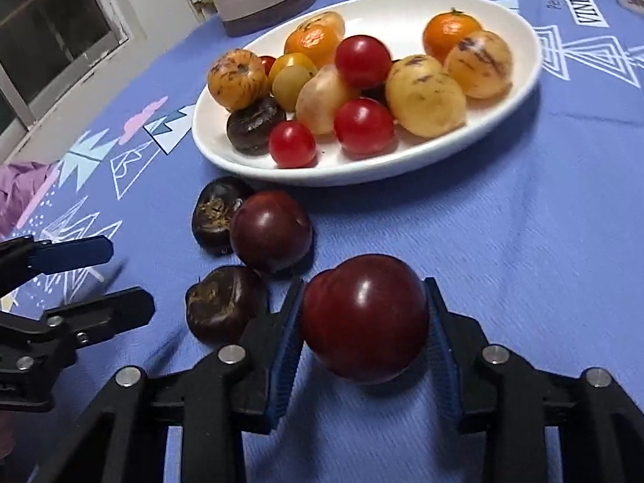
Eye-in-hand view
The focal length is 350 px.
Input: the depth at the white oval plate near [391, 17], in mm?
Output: 310mm
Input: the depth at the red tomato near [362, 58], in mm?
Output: 178mm
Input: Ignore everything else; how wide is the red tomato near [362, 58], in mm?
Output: 30mm
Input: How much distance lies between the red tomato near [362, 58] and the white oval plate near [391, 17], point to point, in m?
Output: 0.17m
